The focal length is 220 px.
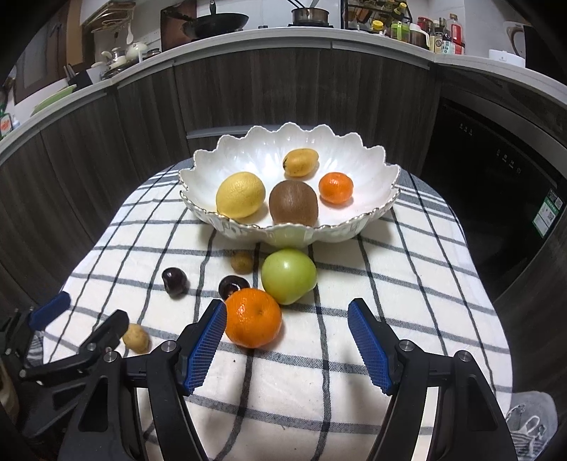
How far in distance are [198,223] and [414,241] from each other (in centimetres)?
28.6

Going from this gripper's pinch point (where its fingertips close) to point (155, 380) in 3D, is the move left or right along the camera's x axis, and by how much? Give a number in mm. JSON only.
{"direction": "left", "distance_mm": 47}

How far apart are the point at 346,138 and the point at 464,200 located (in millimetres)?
438

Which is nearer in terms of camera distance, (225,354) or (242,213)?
(225,354)

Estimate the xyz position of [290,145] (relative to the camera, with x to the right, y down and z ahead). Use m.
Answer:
(0.007, -0.175, 0.364)

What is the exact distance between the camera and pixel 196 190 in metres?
0.259

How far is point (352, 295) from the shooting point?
7.91 inches

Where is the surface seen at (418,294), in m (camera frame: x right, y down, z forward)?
(0.137, 0.053, 0.194)

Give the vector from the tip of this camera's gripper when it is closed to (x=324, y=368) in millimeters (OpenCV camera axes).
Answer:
(28, 63, 24)

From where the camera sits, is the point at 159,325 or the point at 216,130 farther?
the point at 216,130

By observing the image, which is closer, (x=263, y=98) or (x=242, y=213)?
(x=242, y=213)

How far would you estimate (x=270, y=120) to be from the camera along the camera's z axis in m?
0.723

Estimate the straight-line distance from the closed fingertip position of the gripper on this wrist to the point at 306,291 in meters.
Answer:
0.048

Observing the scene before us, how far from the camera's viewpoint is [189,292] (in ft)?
0.672

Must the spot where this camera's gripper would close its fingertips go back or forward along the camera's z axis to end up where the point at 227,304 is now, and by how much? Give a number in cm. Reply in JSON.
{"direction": "forward", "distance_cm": 3.1}

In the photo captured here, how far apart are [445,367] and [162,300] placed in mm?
236

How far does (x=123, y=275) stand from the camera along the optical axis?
0.702ft

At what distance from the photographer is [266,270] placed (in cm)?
18.1

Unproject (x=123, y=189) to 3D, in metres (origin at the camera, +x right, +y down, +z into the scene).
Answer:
(-0.835, -0.278, 0.865)

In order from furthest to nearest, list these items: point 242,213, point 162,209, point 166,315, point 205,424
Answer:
point 162,209
point 242,213
point 166,315
point 205,424

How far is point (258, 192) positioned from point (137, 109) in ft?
3.084

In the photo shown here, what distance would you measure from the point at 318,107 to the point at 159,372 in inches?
32.31

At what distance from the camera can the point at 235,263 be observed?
213 millimetres

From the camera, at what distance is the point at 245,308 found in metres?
0.152

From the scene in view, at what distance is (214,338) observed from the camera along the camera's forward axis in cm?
9.6

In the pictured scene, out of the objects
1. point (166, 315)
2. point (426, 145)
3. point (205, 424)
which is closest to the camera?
point (205, 424)

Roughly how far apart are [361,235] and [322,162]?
161 mm
